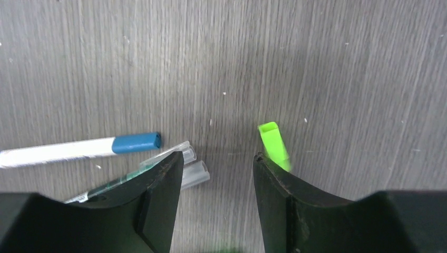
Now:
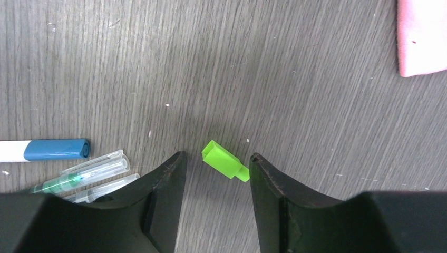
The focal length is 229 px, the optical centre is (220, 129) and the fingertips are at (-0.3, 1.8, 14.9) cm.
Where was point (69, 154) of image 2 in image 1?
[145, 146]
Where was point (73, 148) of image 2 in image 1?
[147, 141]
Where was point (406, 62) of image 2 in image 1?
out of view
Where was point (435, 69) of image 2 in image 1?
out of view
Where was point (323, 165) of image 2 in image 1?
[395, 140]
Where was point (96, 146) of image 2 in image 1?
[165, 137]
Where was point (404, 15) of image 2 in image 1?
out of view
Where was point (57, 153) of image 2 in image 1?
[136, 146]
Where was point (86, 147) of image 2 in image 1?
[158, 139]
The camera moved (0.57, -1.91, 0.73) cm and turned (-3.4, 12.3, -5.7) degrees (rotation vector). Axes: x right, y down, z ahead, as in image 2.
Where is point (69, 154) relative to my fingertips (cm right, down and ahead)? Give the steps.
Match in image 1: (145, 146)
Lens distortion: small
Without the rotation = (145, 146) rotated by (3.4, -12.3, 5.7) degrees = (85, 122)
Shift in y = 122 - 154 = -32 px
Pixels from centre = 122 - 129 = -7 px
Depth = (focal length * move down - pixels from centre * move ahead) / shift = (229 * (-1.91) - (-7) * 0.73) / (-32) = (-437.39 - (-5.11)) / (-32) = -432.28 / (-32) = 13.5 cm
Right of the camera = (x - centre x) * depth / focal length = (69 - 220) * 13.5 / 229 = -8.9 cm
Down from the camera = (y - centre y) * depth / focal length = (154 - 129) * 13.5 / 229 = 1.5 cm
From the fingertips = (right, down, depth) - fingertips = (-8.9, 1.5, 13.5) - (-0.3, 1.8, 14.9) = (-8.6, -0.3, -1.4) cm
Would closing now pinch that exact spot? no
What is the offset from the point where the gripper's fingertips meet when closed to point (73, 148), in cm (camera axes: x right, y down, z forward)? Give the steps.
Match in image 1: (147, 141)
Lens distortion: small
Without the rotation = (147, 141) rotated by (3.4, -12.3, 5.7) degrees = (88, 117)
Shift in y = 117 - 148 = -31 px
Pixels from centre = 117 - 129 = -12 px
Depth = (focal length * move down - pixels from centre * move ahead) / shift = (229 * (-1.91) - (-12) * 0.73) / (-31) = (-437.39 - (-8.76)) / (-31) = -428.63 / (-31) = 13.8 cm
Right of the camera ≈ -9.0 cm
Down from the camera ≈ 1.2 cm
From the fingertips = (right, down, depth) - fingertips = (-9.0, 1.2, 13.8) - (-0.3, 1.8, 14.9) = (-8.7, -0.6, -1.1) cm
Would closing now pinch that exact spot? no
